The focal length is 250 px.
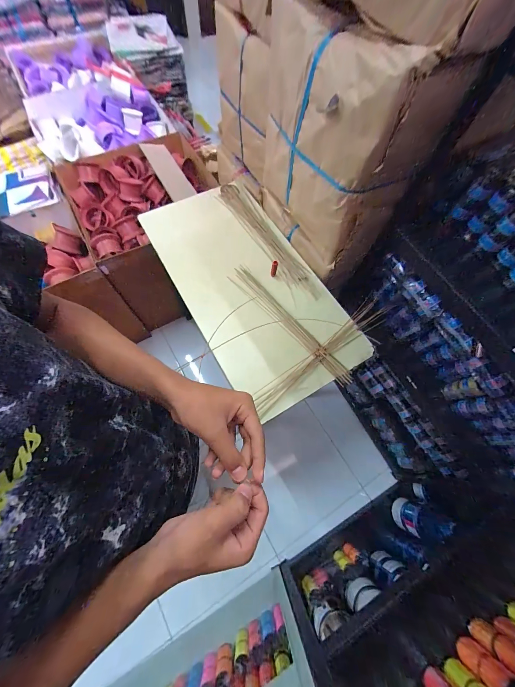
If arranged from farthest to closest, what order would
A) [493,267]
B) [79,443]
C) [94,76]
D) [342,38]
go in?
[94,76], [493,267], [342,38], [79,443]

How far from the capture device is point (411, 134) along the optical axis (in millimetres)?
460

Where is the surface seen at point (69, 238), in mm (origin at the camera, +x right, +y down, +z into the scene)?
(-774, -436, 1023)

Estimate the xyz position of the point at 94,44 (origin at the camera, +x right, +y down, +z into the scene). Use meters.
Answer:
(-1.004, -1.851, 1.531)

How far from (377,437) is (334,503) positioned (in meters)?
0.39

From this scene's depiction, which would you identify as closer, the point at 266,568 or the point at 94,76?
the point at 266,568

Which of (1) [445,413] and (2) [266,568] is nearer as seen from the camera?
(1) [445,413]

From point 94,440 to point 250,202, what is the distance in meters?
0.92

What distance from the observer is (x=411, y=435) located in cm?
105.1

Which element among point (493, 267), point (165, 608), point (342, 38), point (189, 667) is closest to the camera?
point (342, 38)

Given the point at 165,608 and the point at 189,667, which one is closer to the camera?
the point at 189,667

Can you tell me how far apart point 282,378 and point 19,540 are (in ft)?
1.81

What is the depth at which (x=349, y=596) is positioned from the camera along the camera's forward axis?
90.6 centimetres

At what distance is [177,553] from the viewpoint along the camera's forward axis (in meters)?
0.24

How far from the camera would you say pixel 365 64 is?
389 mm

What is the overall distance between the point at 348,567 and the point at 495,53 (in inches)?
56.72

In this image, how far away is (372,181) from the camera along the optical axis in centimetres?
52.9

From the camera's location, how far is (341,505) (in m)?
1.23

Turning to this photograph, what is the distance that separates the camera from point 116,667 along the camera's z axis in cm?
96.7

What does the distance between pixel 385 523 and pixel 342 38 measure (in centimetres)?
152.7

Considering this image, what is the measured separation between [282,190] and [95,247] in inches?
29.84

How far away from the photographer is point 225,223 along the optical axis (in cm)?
87.2

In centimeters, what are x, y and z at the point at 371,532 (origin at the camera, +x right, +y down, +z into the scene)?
(49.3, 81.8, 110.1)
